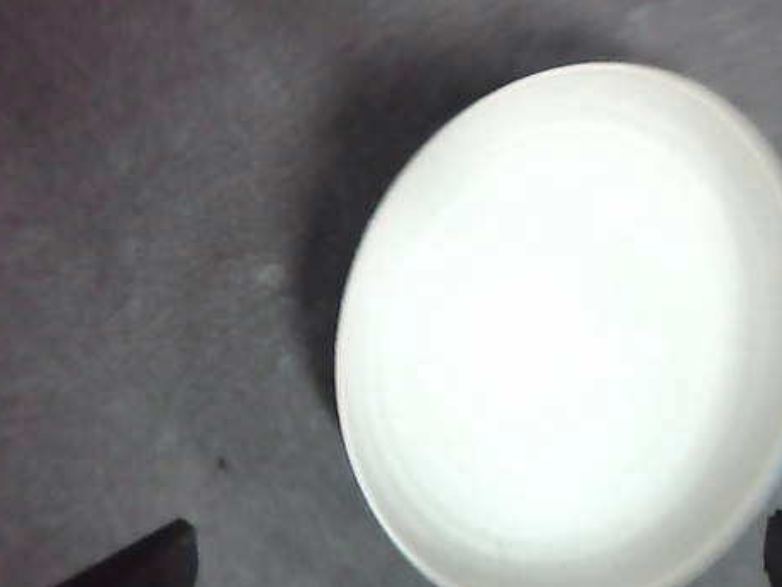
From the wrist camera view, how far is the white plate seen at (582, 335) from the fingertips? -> The white plate seen at (582, 335) is 19.4 cm away.
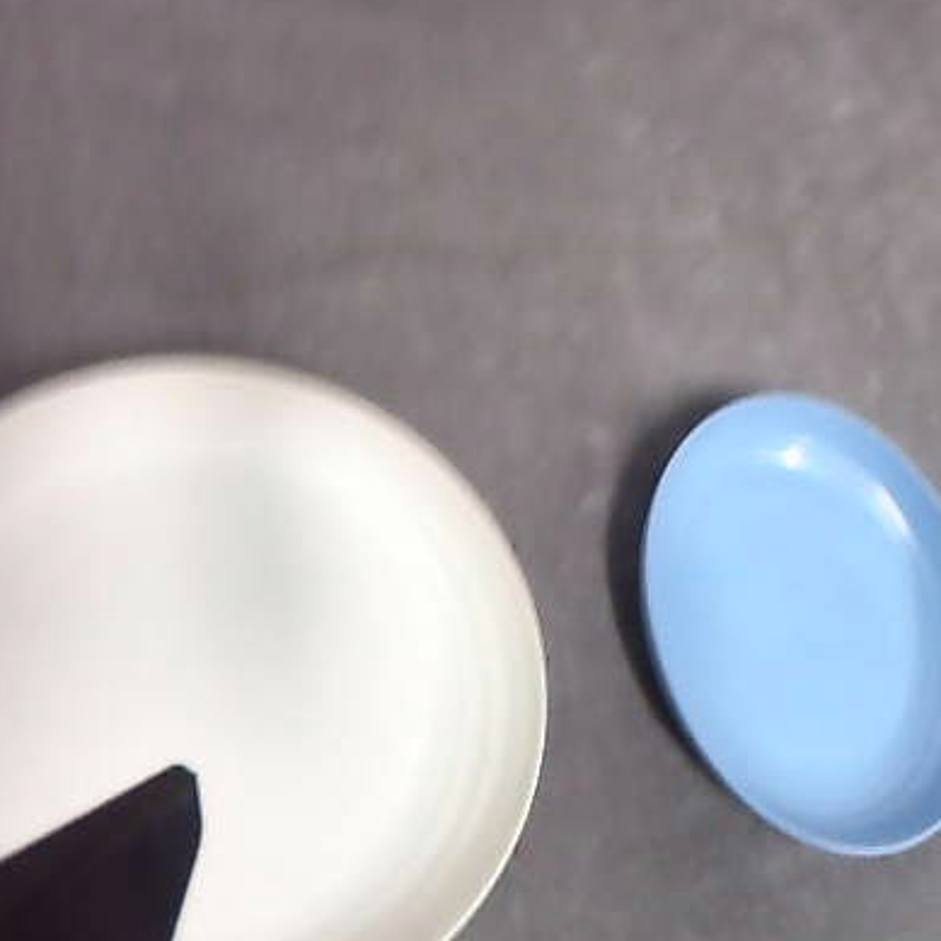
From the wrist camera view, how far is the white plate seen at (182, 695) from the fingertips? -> The white plate seen at (182, 695) is 25.7 cm away.
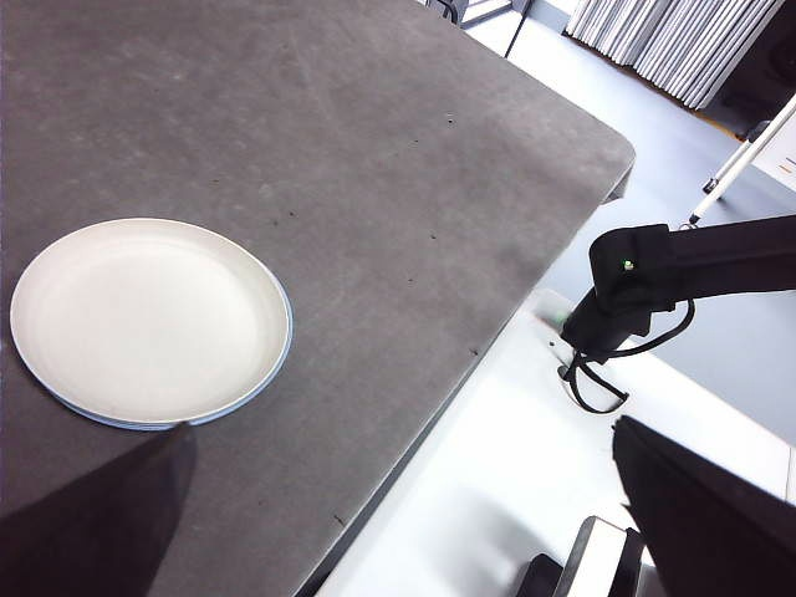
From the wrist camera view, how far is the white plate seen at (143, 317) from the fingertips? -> The white plate seen at (143, 317) is 42.4 cm away.
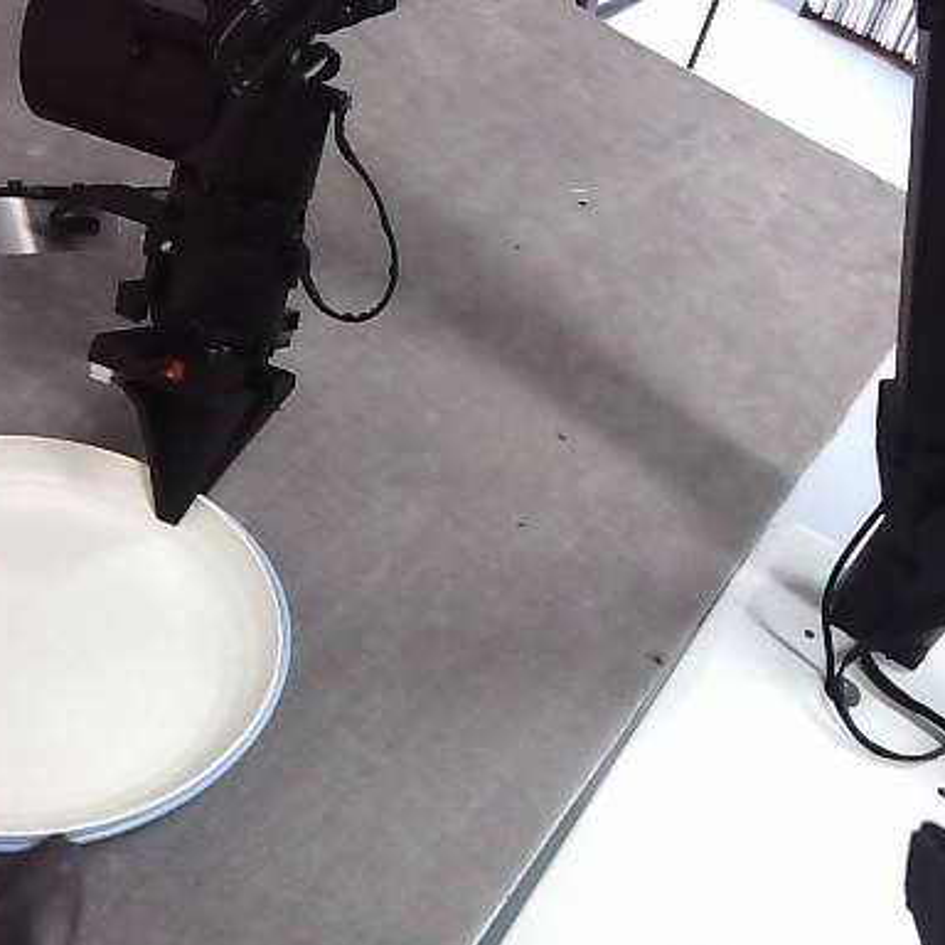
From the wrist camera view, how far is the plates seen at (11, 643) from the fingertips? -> The plates seen at (11, 643) is 41.8 cm away.
